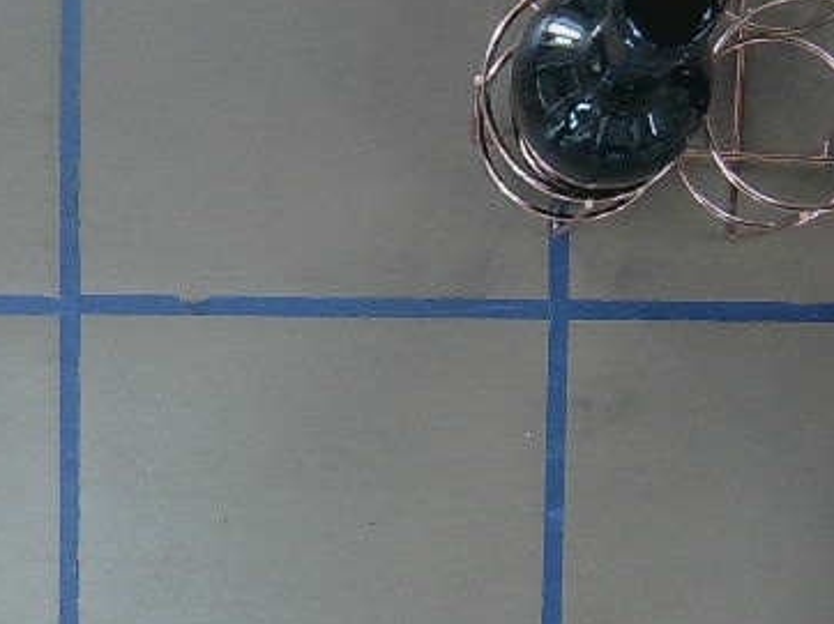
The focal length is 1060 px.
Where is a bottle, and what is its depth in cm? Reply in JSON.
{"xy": [613, 65], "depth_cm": 31.9}
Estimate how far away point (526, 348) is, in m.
0.54
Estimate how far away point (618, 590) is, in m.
0.54
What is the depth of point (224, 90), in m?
0.53
